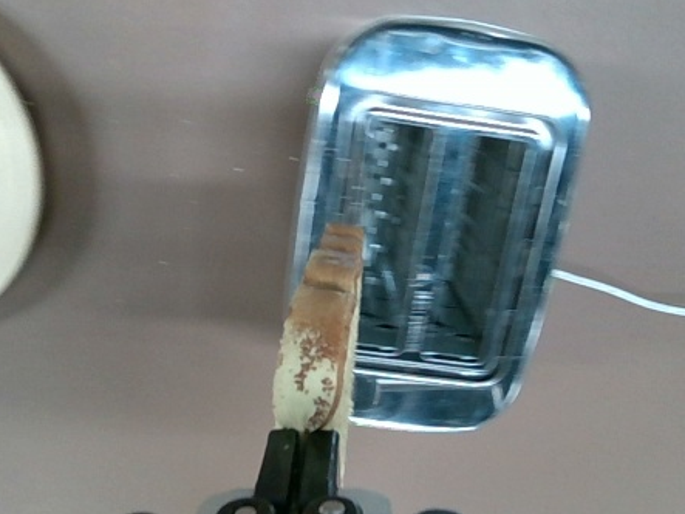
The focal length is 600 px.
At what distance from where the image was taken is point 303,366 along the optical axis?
0.155 m

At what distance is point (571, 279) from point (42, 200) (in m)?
0.477

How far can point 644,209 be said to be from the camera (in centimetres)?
52.7

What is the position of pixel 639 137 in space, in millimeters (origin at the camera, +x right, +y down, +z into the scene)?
(254, -103, 507)

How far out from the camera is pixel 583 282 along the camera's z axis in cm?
54.6

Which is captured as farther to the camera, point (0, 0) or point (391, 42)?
point (0, 0)

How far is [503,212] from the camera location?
1.194ft

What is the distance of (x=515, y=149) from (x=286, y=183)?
8.80 inches

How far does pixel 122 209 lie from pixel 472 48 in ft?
1.120

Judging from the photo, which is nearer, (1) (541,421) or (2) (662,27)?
(2) (662,27)

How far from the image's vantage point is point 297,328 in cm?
16.2

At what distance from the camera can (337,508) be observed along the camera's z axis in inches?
4.67

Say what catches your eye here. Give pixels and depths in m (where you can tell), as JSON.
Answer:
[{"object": "slice", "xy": [319, 342], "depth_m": 0.158}, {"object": "thin white cord", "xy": [678, 313]}, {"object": "toaster", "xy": [439, 257], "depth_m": 0.352}]

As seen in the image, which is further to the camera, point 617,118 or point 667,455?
point 667,455

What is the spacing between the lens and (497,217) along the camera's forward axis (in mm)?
372

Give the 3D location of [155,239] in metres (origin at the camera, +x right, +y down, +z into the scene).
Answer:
(-0.166, -0.016, 0.531)

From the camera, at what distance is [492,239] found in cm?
37.9

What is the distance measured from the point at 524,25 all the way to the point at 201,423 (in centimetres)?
46.5
